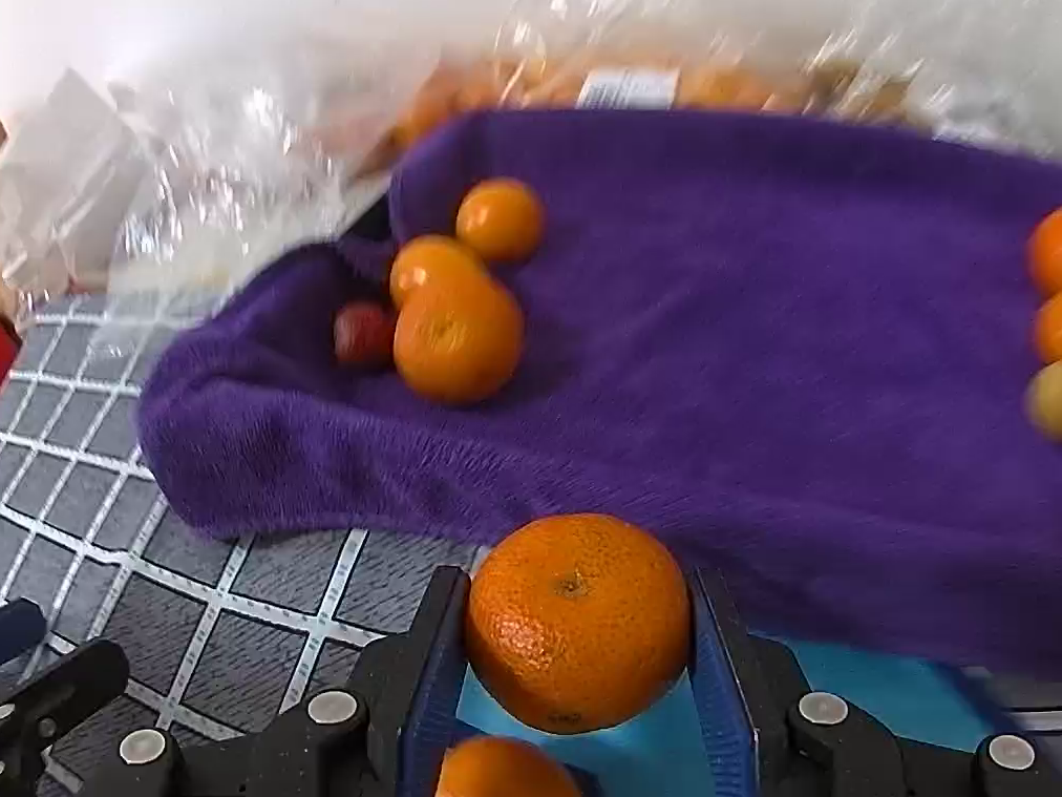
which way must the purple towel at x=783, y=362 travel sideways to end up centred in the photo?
left
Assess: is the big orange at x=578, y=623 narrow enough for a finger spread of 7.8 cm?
yes
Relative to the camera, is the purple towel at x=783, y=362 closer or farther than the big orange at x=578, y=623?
farther
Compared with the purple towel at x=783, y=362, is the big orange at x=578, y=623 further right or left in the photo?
left
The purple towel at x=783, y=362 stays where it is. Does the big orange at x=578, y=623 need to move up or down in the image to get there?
up
